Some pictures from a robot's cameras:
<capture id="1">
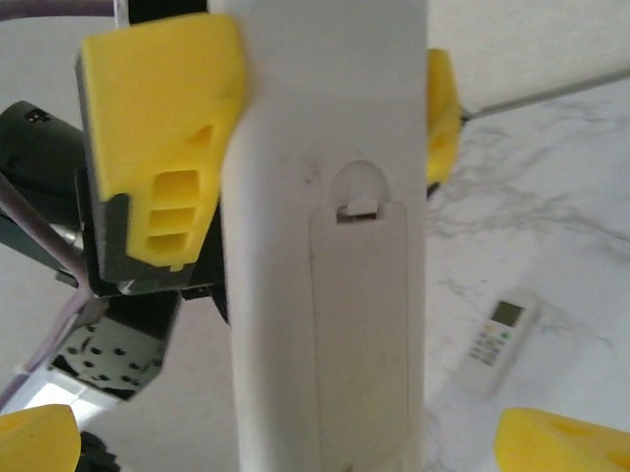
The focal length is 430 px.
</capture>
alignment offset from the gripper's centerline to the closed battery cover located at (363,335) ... 17 millimeters to the right; 18 millimeters up.
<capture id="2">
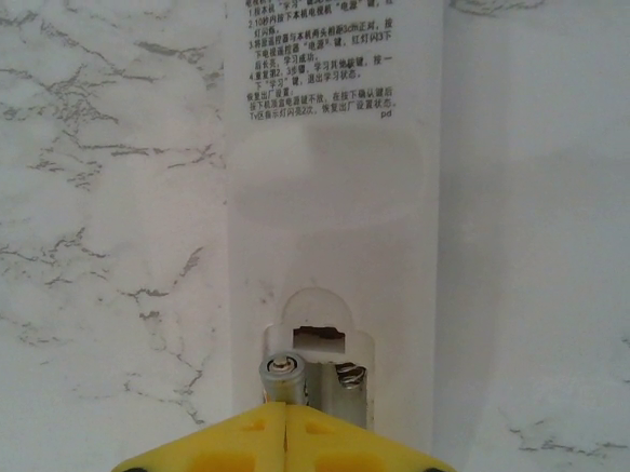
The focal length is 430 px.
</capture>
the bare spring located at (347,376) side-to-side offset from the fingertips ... 14 millimeters to the right.
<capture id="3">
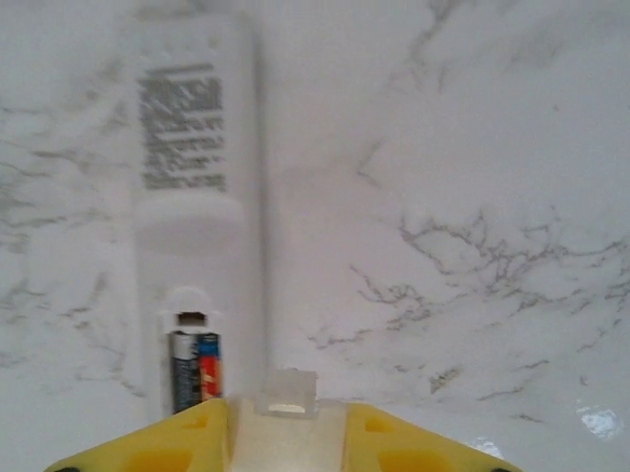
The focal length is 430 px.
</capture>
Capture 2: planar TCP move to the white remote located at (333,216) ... 10 millimeters to the right; 43 millimeters up.
